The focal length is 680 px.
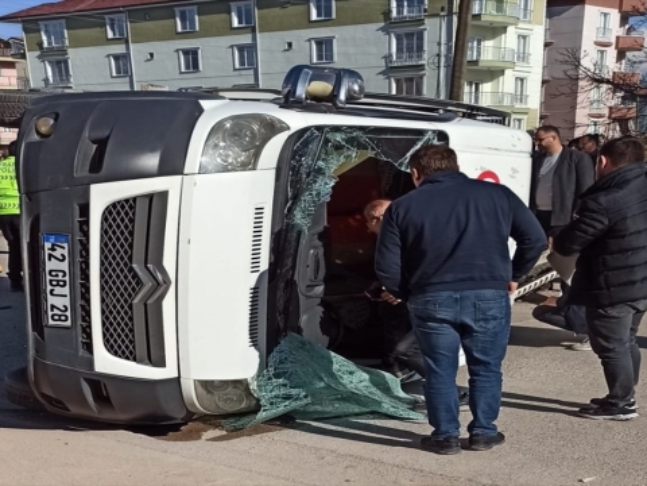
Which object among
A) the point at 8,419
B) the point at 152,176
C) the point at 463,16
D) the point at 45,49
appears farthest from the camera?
the point at 45,49

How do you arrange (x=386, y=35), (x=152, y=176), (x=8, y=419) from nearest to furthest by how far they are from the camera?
(x=152, y=176) → (x=8, y=419) → (x=386, y=35)

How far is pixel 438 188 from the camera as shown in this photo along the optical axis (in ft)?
10.6

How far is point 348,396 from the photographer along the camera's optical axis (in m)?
3.92

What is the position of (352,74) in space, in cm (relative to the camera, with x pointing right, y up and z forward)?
(18, 103, 418)

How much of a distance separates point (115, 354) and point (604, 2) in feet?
185

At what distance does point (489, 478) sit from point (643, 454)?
0.88 m

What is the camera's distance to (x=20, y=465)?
3442 millimetres

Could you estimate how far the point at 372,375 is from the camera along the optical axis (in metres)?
4.07

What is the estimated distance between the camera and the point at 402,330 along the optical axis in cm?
435

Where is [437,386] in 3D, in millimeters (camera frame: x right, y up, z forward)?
(562, -708, 3325)

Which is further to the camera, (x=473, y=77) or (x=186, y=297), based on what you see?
(x=473, y=77)

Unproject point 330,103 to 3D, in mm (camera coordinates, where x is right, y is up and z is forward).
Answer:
(45, 833, 4054)

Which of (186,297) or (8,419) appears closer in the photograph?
(186,297)

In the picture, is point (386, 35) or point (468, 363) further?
point (386, 35)

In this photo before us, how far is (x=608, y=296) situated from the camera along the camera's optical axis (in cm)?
362

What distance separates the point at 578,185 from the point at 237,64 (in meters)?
38.8

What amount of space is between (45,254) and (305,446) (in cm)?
164

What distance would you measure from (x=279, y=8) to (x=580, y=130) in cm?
2122

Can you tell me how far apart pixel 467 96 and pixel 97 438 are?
1624 inches

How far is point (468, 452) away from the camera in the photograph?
11.2 ft

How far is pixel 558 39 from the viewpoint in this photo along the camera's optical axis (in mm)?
52425

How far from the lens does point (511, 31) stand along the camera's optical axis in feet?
141
